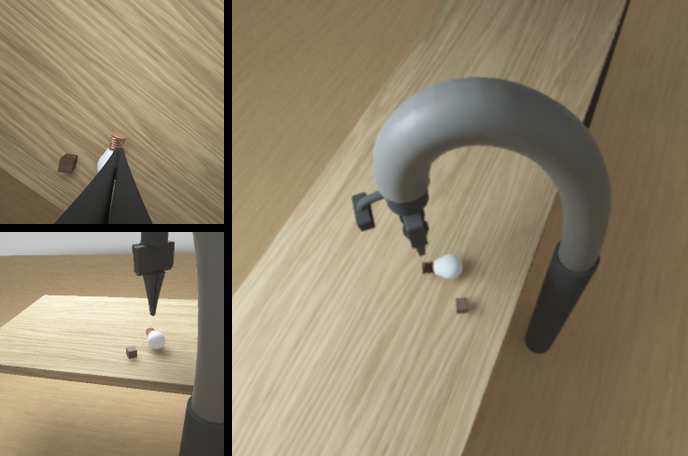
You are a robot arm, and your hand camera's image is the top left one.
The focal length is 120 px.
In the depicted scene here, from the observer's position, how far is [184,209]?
0.783ft

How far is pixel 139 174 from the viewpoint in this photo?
241 millimetres

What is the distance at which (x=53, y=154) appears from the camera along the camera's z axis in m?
0.254

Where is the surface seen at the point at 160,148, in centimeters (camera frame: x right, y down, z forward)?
(9.4, 7.0, 23.1)

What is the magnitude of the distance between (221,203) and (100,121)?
0.960ft

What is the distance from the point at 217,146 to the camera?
0.717 ft

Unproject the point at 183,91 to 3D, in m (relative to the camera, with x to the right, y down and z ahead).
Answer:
(0.134, -0.038, 0.215)

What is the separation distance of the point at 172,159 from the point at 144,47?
216 millimetres

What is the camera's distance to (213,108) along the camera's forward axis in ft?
0.696

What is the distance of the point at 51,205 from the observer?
0.966 meters

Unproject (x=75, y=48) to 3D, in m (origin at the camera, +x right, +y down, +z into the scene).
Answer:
(-0.064, -0.115, 0.229)

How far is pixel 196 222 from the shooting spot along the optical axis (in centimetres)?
23.9

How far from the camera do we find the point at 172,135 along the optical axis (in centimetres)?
22.6

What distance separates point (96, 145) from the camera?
24.3 centimetres

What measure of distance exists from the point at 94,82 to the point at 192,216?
1.076ft
